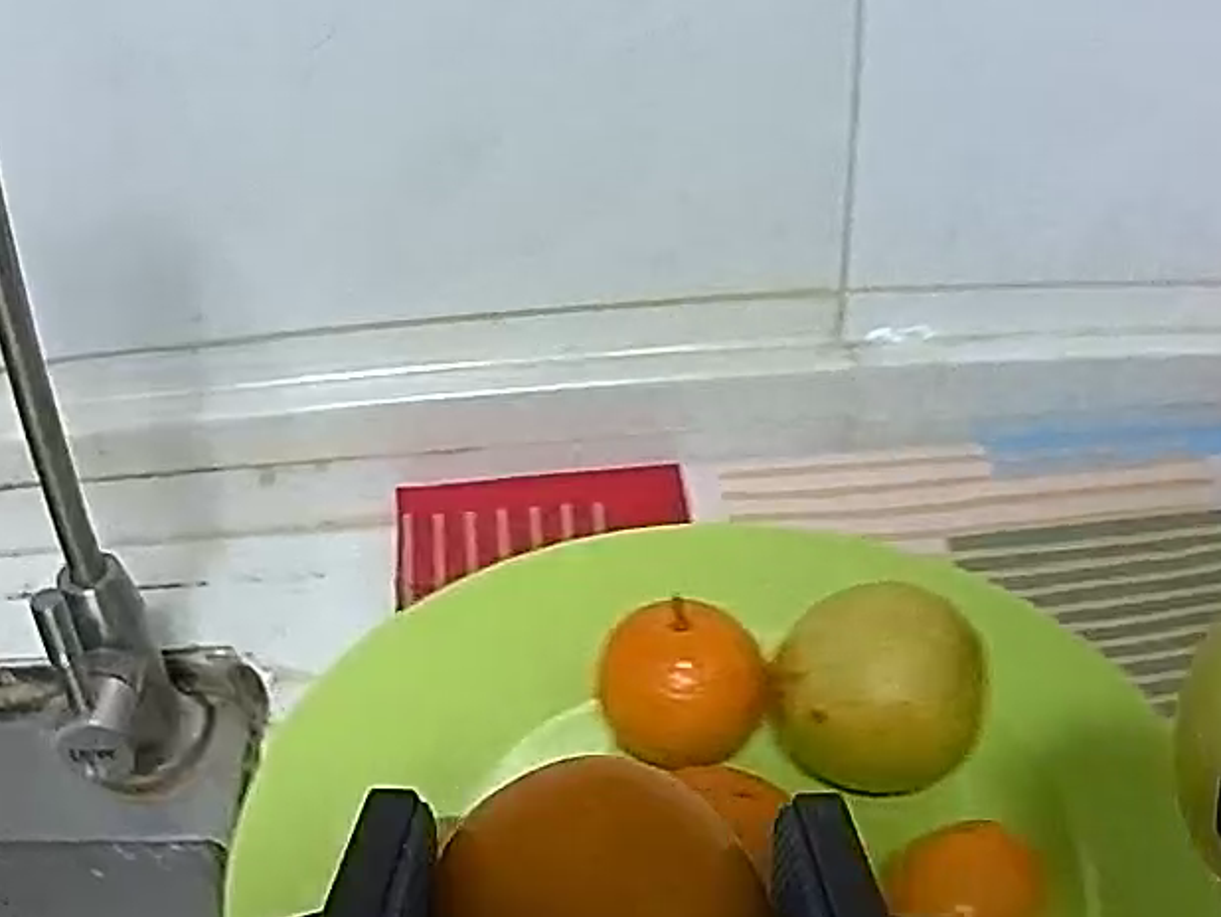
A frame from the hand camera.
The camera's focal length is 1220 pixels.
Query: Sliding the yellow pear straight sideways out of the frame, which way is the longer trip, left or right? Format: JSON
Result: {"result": "left"}
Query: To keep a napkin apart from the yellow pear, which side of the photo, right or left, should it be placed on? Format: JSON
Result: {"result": "left"}
